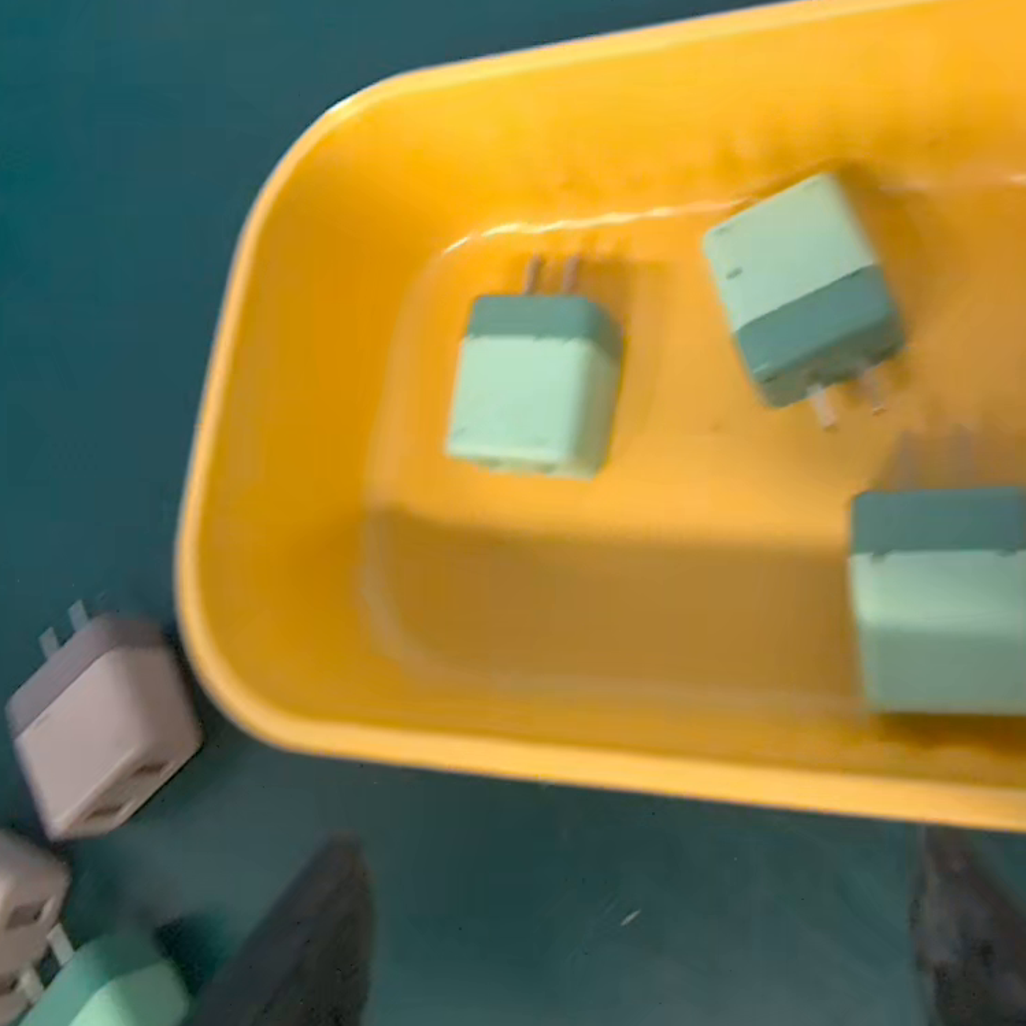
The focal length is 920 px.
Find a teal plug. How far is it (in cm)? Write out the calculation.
Location: (543, 340)
Opposite edges: (523, 471), (550, 294)
Size in pixels = sqrt((550 - 523)**2 + (471 - 294)**2) = 179 px
Real size ~ 4.7 cm
Distance = focal length * real size / size in pixels = 920 * 4.7 / 179 = 24.2 cm
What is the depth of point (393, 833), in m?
0.259
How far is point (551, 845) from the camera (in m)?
0.243
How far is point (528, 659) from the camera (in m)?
0.258
